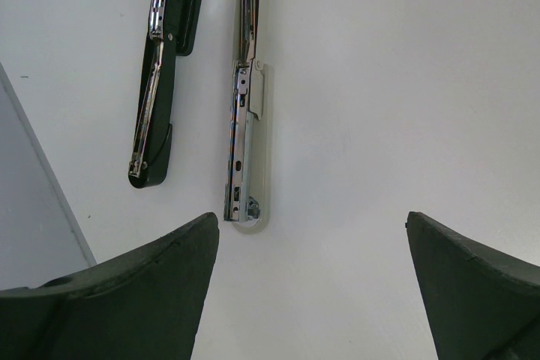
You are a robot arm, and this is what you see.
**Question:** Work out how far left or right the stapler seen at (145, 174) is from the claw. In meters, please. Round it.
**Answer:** My estimate is 0.16 m to the left.

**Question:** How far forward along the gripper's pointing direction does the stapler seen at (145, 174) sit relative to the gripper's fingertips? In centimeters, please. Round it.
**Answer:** Looks like 12 cm.

